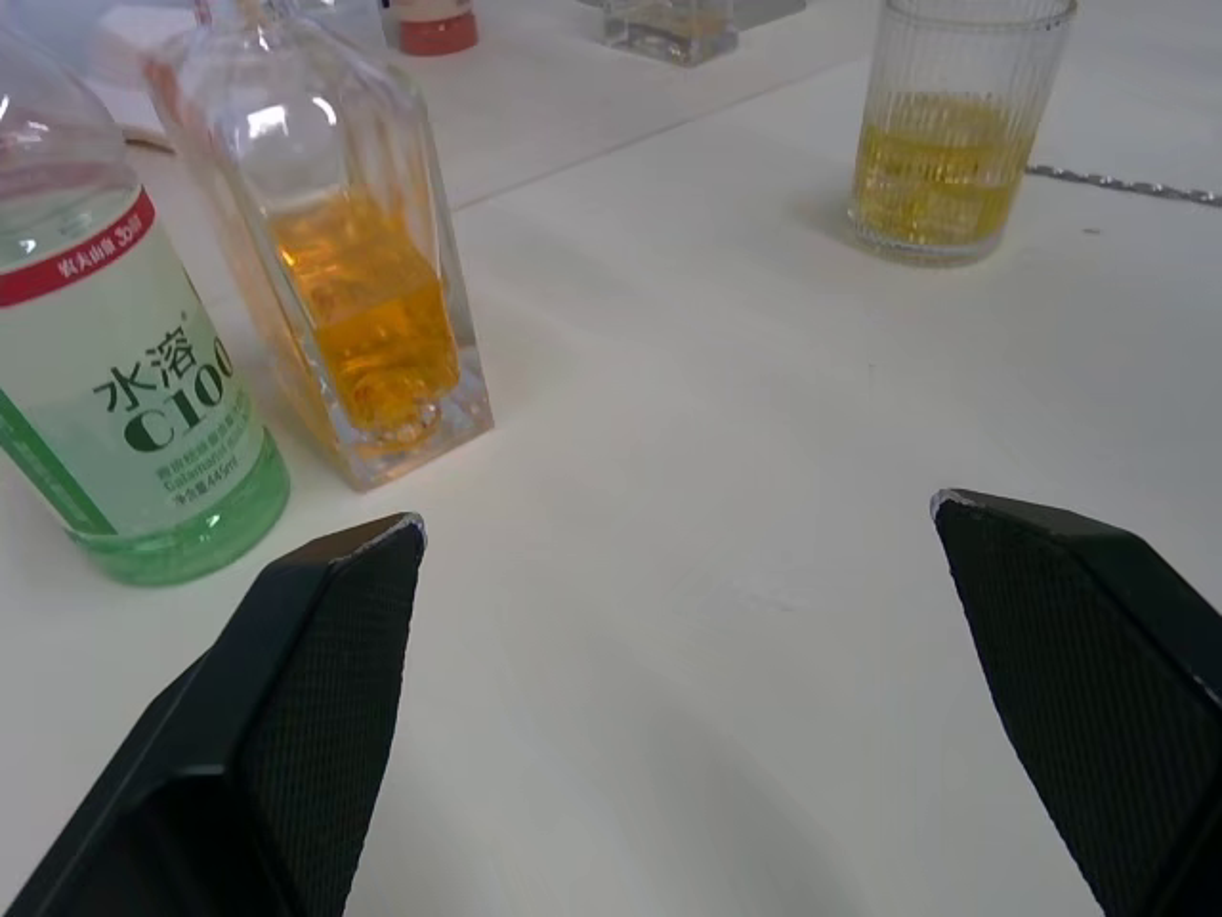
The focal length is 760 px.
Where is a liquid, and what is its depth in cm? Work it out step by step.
Pixel: (940, 172)
Opposite edges: (859, 162), (1018, 182)
Size in the image = sqrt((1018 - 859)^2 + (182 - 162)^2) = 160 px
True size ≈ 6.3 cm
Depth = focal length * true size / size in the image = 760 * 6.3 / 160 = 29.9 cm
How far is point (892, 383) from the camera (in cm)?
27.5
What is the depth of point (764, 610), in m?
0.207
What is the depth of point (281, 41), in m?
0.193
